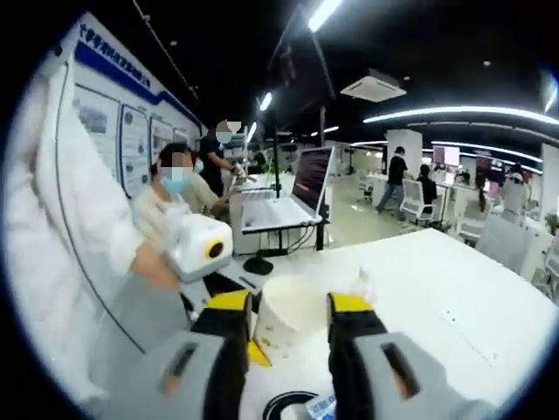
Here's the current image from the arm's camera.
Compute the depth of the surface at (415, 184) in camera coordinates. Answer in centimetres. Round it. approximately 224 cm
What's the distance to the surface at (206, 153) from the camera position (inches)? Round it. approximately 73 in
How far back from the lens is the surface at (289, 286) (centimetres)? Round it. approximately 17 cm
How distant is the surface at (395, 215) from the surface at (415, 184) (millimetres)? approximately 1368 mm
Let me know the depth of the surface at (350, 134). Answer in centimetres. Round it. approximately 491 cm
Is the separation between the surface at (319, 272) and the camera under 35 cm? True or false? false
